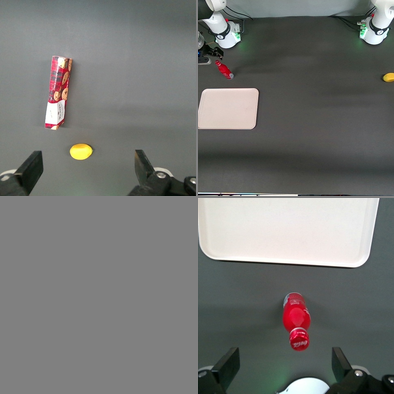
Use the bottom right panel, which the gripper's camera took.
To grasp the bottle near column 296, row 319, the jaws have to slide right.
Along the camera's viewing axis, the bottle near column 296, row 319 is 256 mm out.
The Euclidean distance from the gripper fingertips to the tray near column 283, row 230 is 278 mm.
